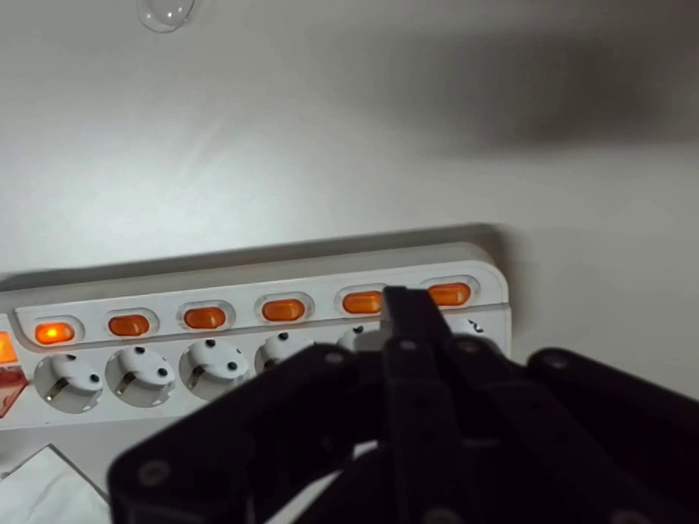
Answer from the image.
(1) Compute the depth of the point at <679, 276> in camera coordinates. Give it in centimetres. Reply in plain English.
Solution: The distance between the lens and the point at <679, 276> is 30.8 cm.
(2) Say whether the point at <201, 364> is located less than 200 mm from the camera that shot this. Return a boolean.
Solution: false
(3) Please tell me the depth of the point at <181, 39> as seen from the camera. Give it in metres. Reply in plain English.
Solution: The point at <181, 39> sits 0.255 m from the camera.
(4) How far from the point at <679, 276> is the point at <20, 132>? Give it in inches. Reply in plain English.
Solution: The distance separating the point at <20, 132> and the point at <679, 276> is roughly 14.3 in.
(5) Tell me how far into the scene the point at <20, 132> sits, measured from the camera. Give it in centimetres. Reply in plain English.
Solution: The point at <20, 132> sits 26.9 cm from the camera.
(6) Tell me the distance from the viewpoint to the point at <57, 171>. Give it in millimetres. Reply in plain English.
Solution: From the viewpoint of this photo, the point at <57, 171> is 277 mm away.
